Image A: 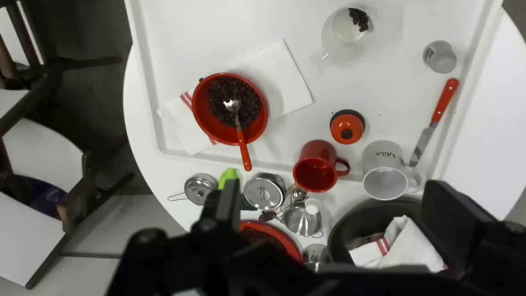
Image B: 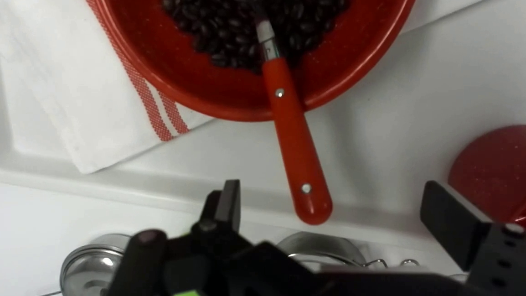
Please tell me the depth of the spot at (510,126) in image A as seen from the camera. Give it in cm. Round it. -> Depth: 63 cm.
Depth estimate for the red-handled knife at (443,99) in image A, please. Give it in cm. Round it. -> About 62 cm from the camera.
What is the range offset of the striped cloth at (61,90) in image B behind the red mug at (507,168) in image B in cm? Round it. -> Looks like 7 cm.
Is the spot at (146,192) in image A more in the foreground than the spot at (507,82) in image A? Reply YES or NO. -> NO
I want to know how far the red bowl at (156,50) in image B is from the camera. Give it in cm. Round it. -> Its depth is about 19 cm.
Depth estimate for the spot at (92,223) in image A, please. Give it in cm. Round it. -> 200 cm or so.
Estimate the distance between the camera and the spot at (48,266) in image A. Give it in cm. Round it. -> Roughly 163 cm from the viewpoint.
